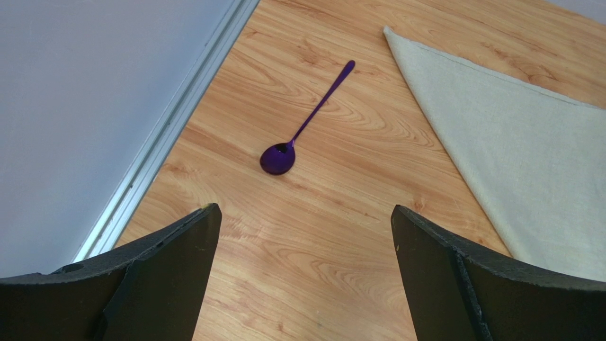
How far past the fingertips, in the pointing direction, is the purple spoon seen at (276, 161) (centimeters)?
Roughly 17.1cm.
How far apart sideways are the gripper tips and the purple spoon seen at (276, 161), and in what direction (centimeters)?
From here, 3.8cm left.
